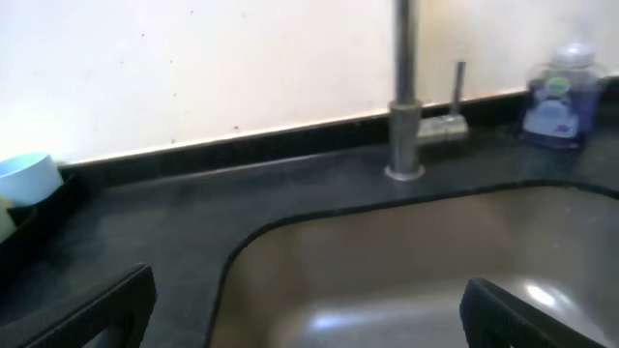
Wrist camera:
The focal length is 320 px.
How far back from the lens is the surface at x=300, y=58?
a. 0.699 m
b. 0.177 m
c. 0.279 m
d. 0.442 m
d
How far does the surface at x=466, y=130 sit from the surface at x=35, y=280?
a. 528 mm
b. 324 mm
a
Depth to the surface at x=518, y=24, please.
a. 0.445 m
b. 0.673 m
a
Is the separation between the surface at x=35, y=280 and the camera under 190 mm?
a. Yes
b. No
b
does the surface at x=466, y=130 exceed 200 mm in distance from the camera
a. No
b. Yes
b
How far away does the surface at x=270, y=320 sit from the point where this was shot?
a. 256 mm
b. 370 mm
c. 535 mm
b
